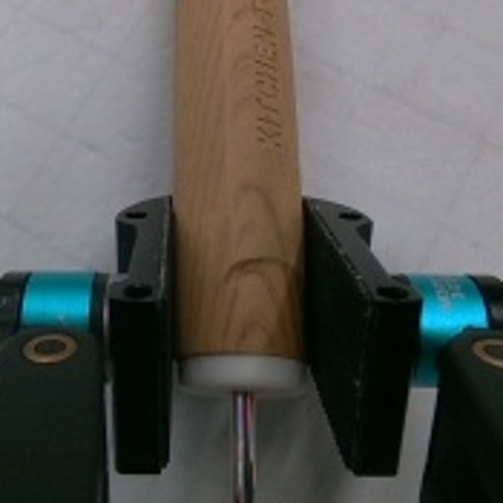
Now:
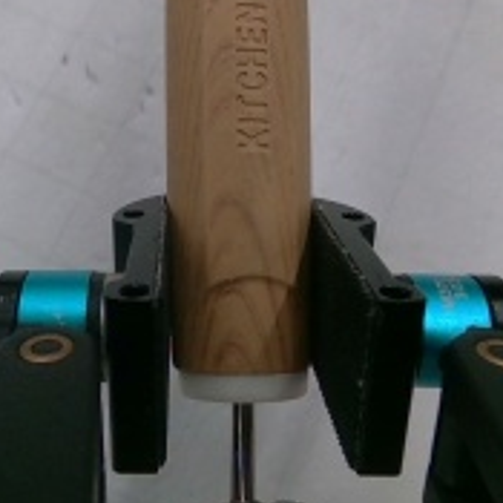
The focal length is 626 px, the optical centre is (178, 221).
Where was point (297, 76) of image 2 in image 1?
moved
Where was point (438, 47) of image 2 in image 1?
out of view
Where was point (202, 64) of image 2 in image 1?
moved
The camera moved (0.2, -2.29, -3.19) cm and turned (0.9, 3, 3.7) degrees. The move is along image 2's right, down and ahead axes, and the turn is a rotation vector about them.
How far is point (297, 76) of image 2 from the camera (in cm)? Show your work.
Match in image 1: it moved, so can't triangulate
Depth by eye ~ 8.2 cm
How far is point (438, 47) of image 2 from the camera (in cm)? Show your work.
Match in image 1: out of view, so can't triangulate
Depth by eye ~ 17.4 cm
